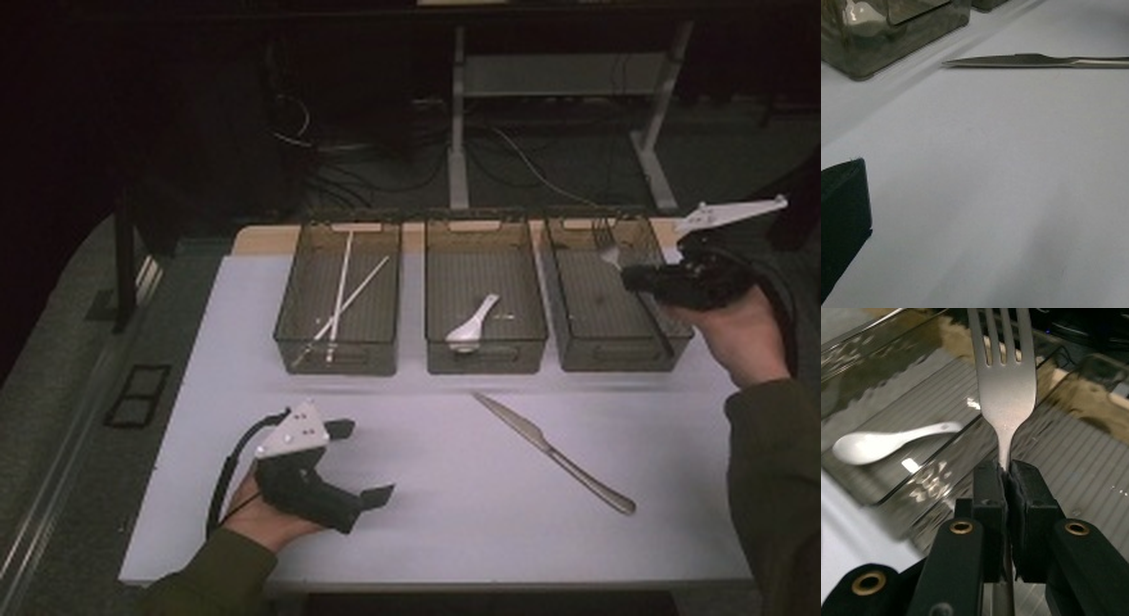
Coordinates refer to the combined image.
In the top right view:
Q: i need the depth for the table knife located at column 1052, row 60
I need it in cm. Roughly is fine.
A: 28
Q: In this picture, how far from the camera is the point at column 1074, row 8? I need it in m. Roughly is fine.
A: 0.38
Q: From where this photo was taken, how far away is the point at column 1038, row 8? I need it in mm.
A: 363
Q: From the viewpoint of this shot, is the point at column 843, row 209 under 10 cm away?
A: Yes
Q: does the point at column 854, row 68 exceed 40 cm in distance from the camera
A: No
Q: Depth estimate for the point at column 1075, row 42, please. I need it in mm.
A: 315
